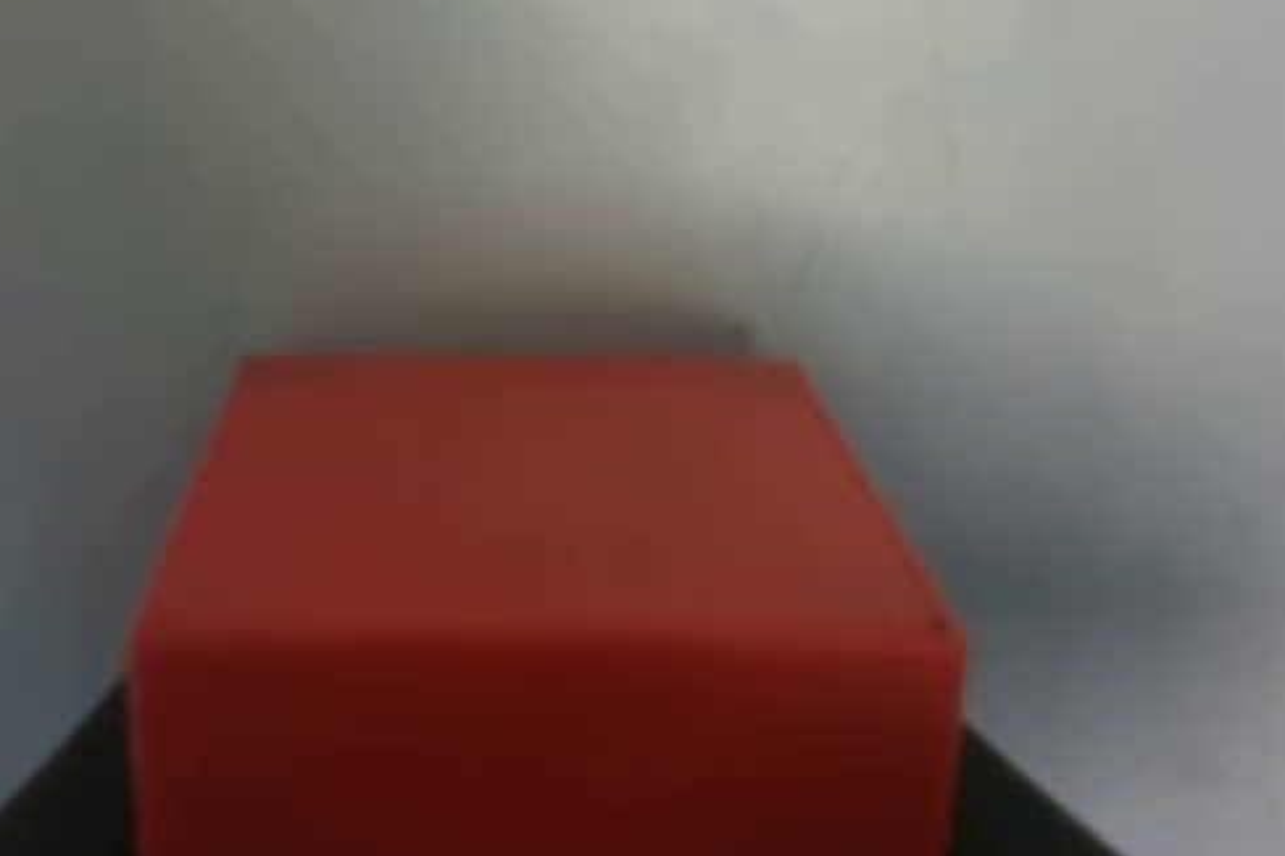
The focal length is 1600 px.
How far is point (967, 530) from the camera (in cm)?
13.6
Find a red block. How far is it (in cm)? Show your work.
Location: (422, 741)
Edges: (135, 641), (959, 641)
Size in pixels = 959 - 135 = 824 px
Physical size: about 4.2 cm
Depth = focal length * physical size / size in pixels = 1600 * 4.2 / 824 = 8.2 cm
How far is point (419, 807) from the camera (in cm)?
8.3
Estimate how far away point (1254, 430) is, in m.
0.133
